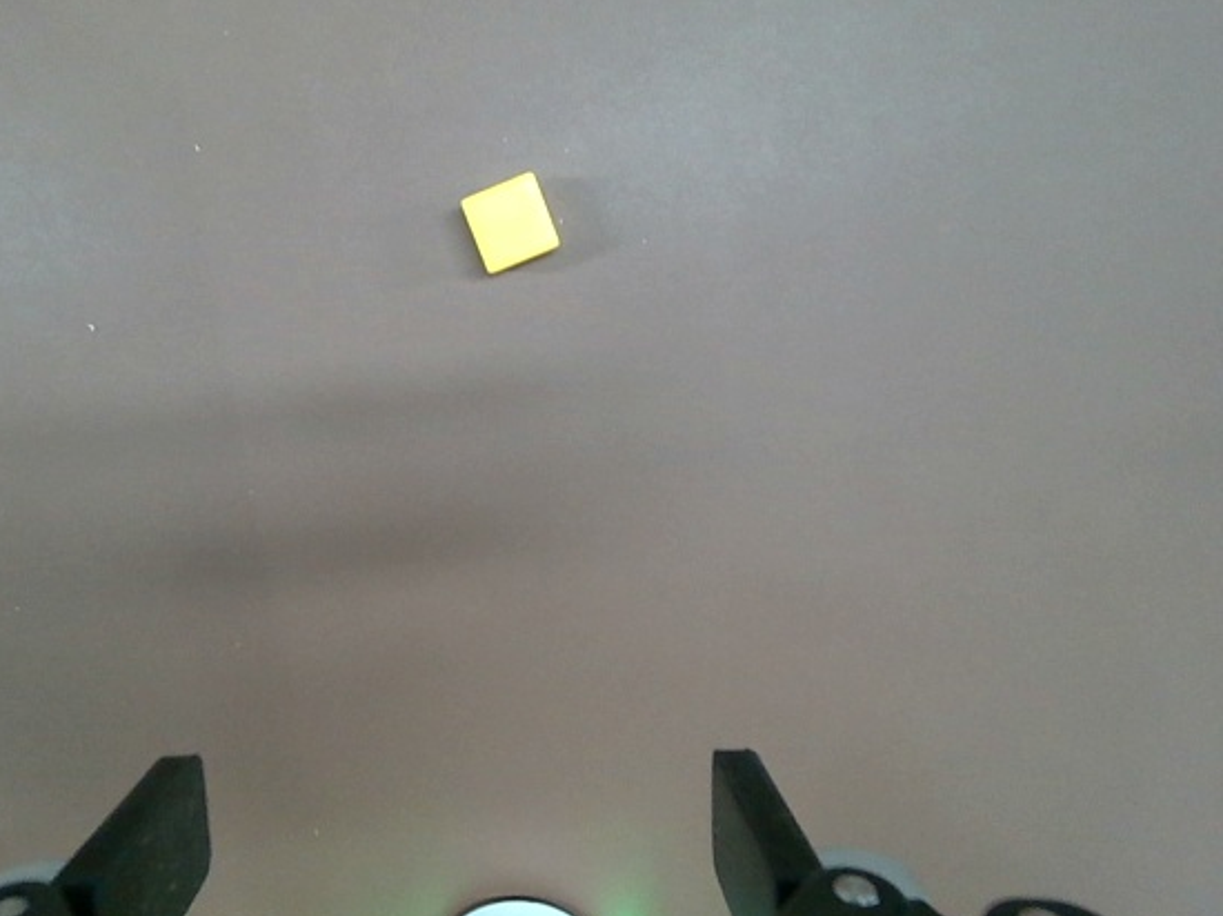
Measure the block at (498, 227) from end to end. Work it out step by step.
Actual span: about 5.4 cm
Edges: (471, 238), (550, 208)
Span in the image = sqrt((550 - 471)^2 + (238 - 208)^2) = 85 px
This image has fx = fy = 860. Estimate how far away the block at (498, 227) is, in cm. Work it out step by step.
Distance from the camera = focal length * actual span / span in the image = 860 * 5.4 / 85 = 54.6 cm
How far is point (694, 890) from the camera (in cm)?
71.4
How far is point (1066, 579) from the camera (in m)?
0.637
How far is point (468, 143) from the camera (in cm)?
58.1
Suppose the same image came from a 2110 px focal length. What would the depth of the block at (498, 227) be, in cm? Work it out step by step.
Distance from the camera = focal length * actual span / span in the image = 2110 * 5.4 / 85 = 134.0 cm
